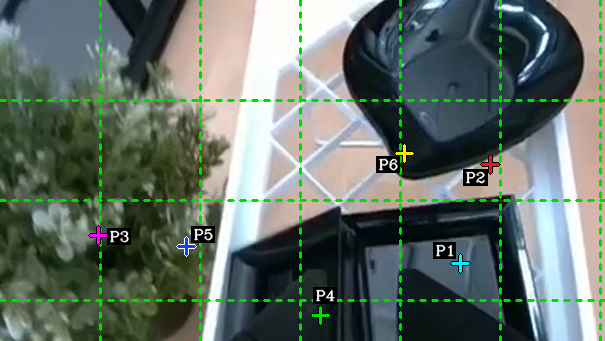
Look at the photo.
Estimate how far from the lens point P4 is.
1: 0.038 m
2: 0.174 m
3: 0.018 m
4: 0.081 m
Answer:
4
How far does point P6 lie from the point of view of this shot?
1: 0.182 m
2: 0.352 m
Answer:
1
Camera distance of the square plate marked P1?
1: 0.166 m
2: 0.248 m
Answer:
1
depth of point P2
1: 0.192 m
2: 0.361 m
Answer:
2
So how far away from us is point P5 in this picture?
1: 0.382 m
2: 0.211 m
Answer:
2
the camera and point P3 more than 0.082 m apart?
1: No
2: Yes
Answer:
2
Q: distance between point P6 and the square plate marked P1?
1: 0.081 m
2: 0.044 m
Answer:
2
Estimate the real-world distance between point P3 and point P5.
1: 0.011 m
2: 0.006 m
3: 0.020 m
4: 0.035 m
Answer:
4
